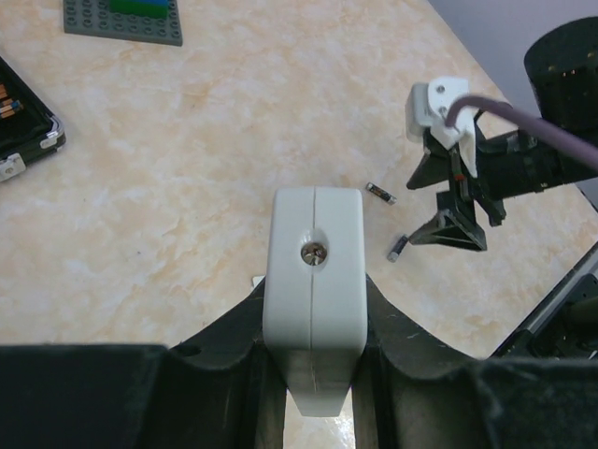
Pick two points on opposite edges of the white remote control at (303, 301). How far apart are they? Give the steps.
Actual size ≈ 2.0 cm
Edge pixels: (263, 301), (366, 301)
Size in pixels = 366 - 263 = 103 px
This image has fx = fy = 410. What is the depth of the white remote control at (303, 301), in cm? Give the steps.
Distance from the camera = focal length × actual size / size in pixels = 410 × 2.0 / 103 = 8.0 cm
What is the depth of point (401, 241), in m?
0.504
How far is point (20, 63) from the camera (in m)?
0.417
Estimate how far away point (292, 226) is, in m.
0.084
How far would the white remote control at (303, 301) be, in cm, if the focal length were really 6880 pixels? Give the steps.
Distance from the camera = focal length × actual size / size in pixels = 6880 × 2.0 / 103 = 133.6 cm
